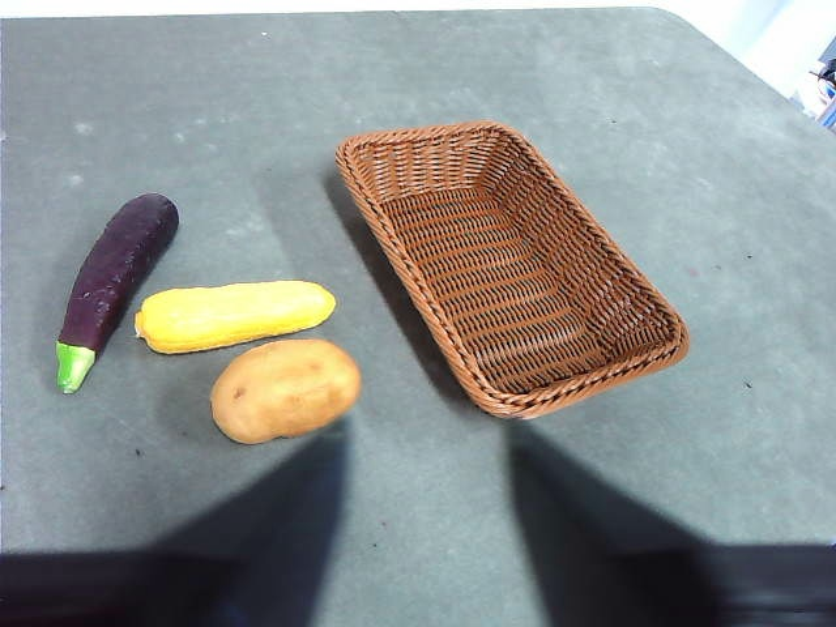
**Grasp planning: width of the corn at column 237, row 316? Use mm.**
42 mm

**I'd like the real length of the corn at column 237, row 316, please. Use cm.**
13 cm

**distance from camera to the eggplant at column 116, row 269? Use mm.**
406 mm

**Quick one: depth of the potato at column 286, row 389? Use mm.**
356 mm

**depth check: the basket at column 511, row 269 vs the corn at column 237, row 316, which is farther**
The basket

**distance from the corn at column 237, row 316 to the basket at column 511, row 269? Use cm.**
24 cm

